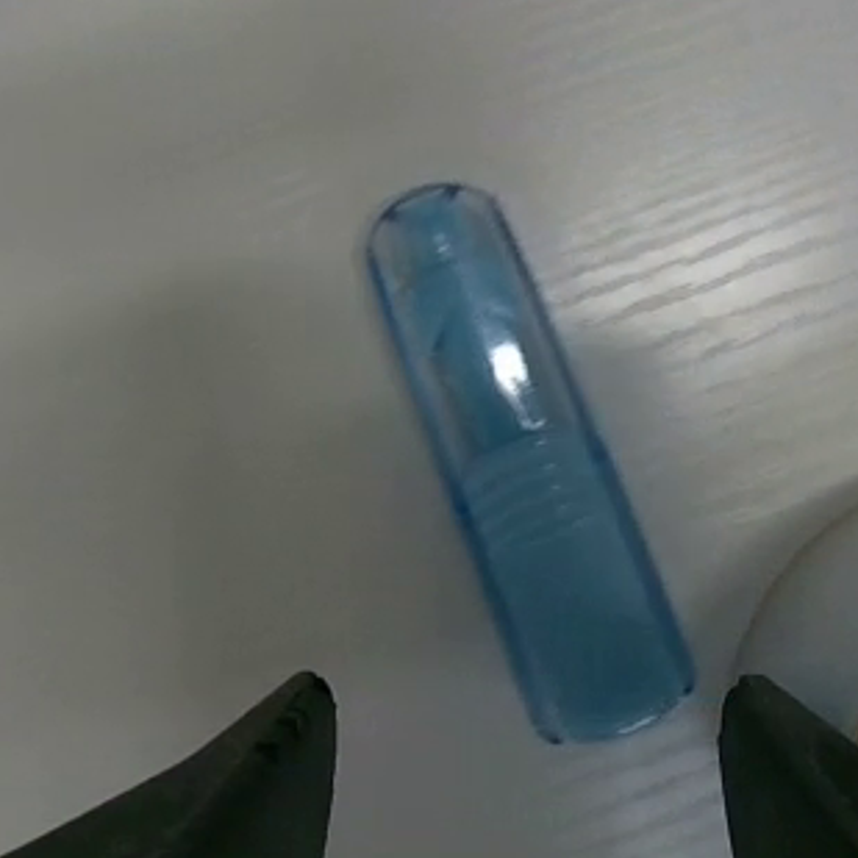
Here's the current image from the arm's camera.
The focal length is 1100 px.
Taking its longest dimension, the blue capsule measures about 8.9 centimetres.
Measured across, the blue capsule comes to 2.4 centimetres.
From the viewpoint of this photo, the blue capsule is 16.5 centimetres away.
